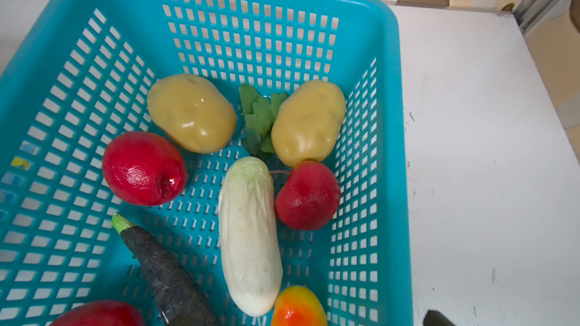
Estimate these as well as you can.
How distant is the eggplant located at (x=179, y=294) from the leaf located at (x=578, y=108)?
0.593 m.

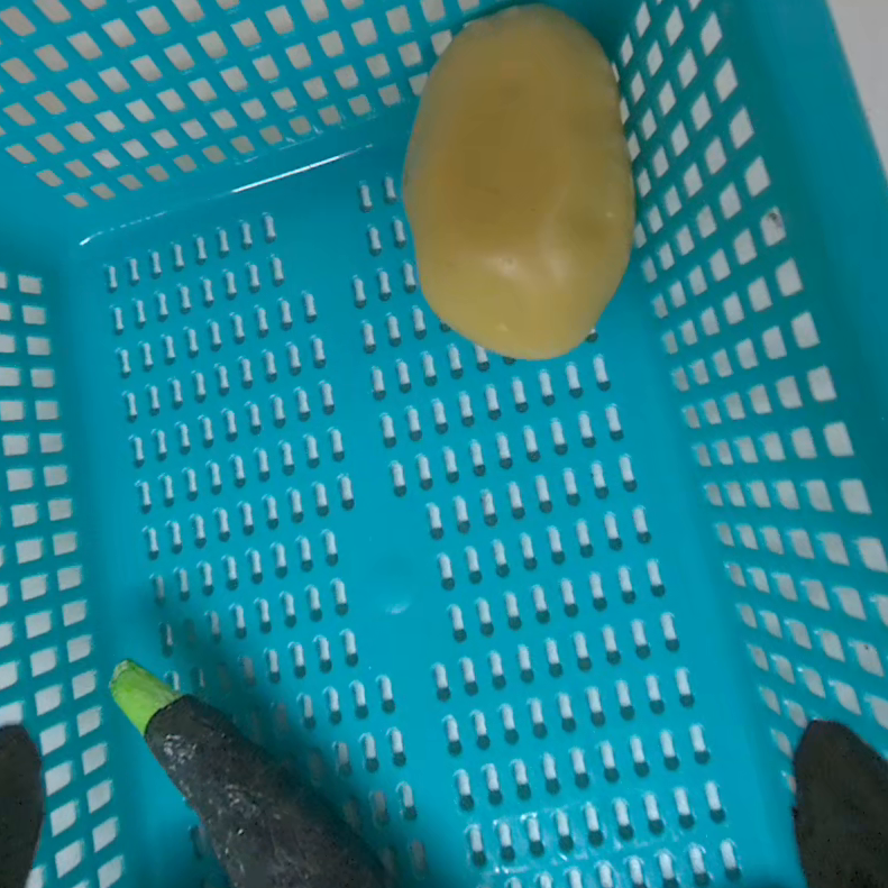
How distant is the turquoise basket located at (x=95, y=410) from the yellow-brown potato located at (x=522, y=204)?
0.171 m.

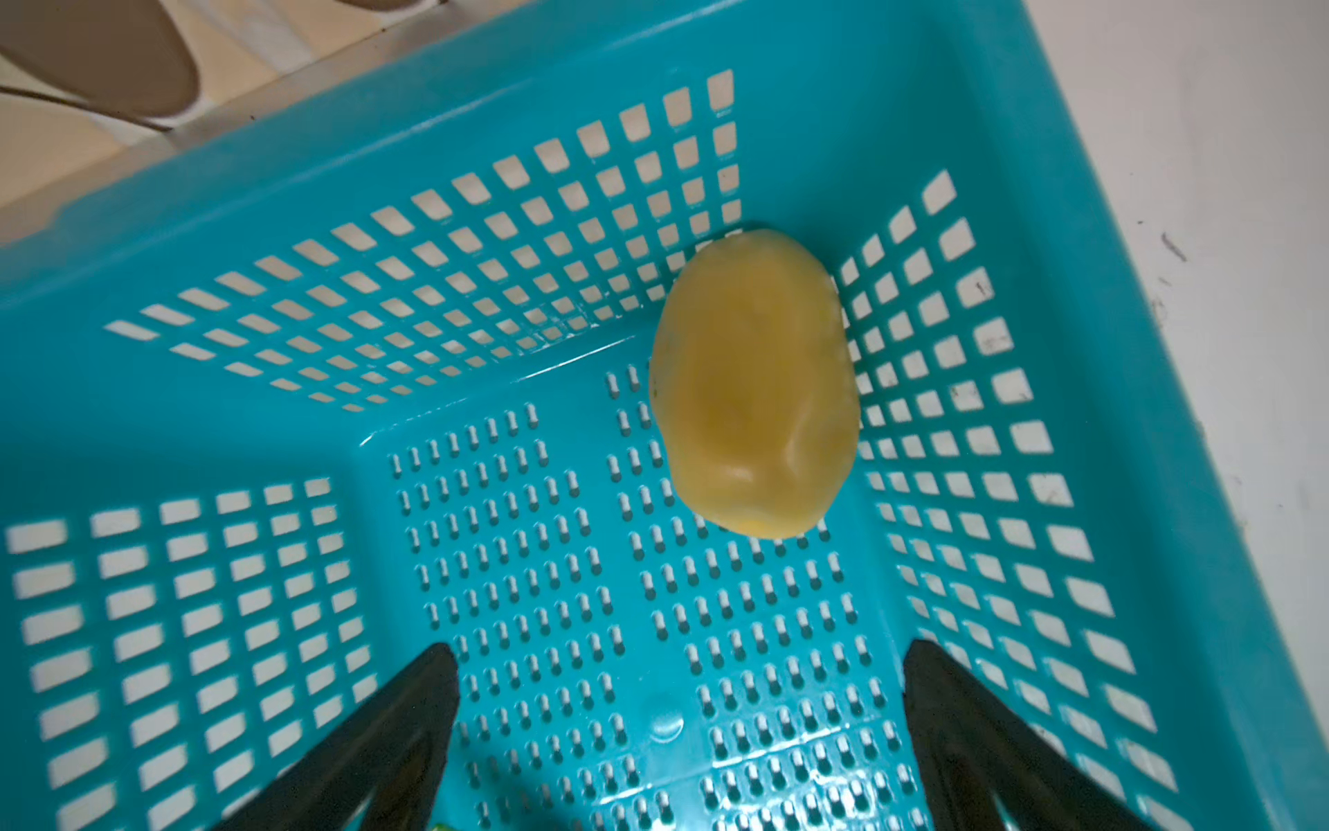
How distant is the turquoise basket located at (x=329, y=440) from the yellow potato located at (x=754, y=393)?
0.170 m.

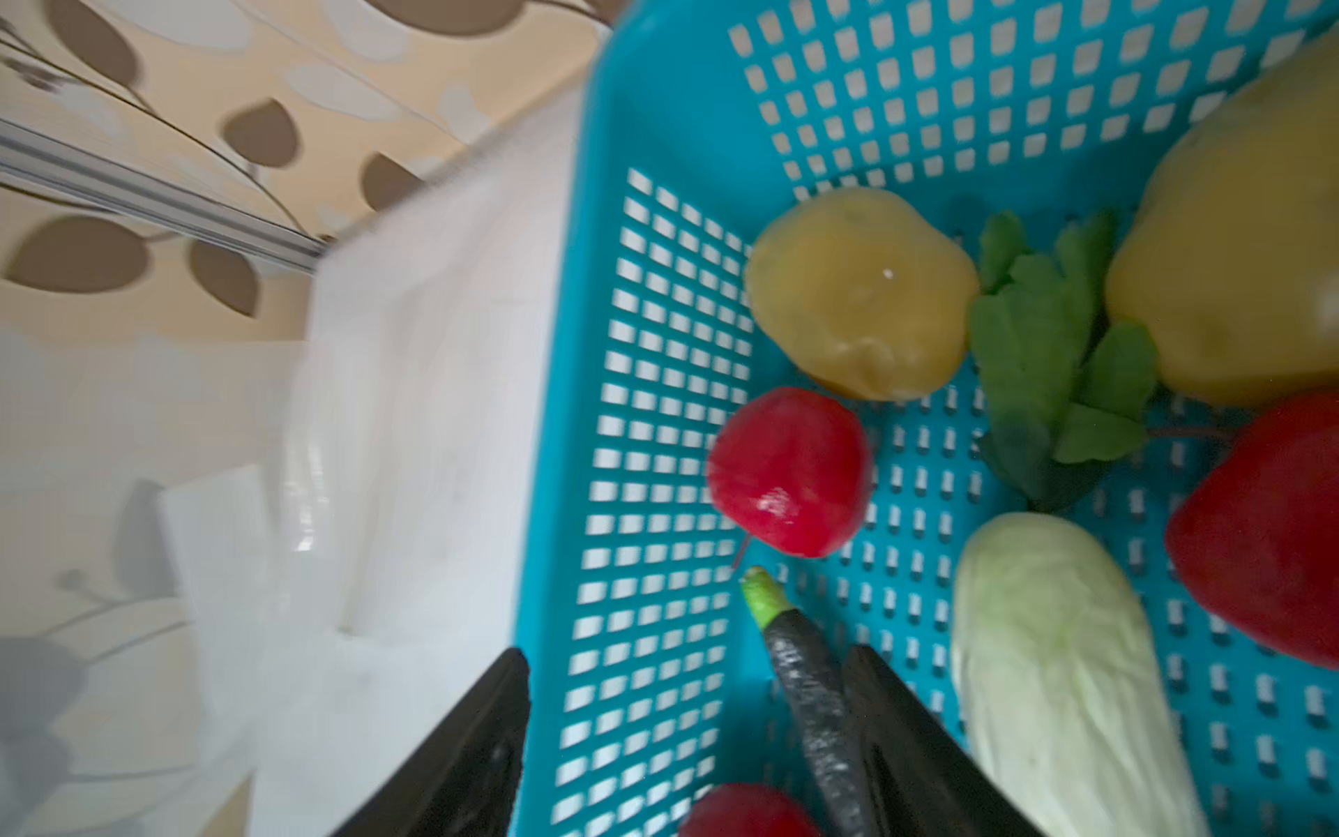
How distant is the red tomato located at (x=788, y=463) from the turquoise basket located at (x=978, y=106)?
0.130 m.

